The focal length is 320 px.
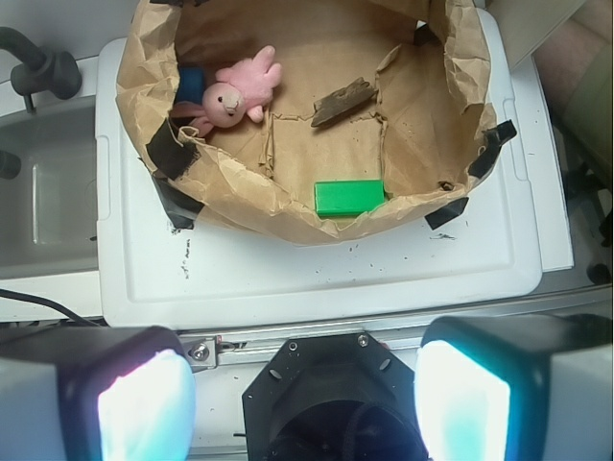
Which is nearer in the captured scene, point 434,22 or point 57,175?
point 434,22

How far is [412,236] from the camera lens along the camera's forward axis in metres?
0.29

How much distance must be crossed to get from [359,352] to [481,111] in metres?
0.20

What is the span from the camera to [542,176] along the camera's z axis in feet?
0.95

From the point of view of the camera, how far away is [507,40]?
0.966 feet

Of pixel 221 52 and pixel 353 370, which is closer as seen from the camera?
pixel 353 370

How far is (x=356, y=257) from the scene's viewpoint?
28.9 centimetres

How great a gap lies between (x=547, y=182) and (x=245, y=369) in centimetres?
33.8

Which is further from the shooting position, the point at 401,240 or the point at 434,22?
the point at 401,240

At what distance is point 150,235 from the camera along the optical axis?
29.7 cm

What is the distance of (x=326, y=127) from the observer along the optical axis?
30.0 centimetres

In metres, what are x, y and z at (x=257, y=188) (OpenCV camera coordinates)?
(-0.019, -0.025, 0.173)

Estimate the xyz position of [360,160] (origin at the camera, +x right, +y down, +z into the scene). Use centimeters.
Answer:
(6.5, -7.0, 29.7)

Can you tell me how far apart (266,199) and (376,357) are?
0.17m

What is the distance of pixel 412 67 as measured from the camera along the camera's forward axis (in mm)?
294

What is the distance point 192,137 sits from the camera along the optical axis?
0.17 metres

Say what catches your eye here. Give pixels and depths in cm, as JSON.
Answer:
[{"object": "white lid", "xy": [289, 273], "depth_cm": 28.9}, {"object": "sink", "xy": [49, 193], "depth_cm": 31.1}]

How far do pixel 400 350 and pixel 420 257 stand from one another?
8.5 centimetres
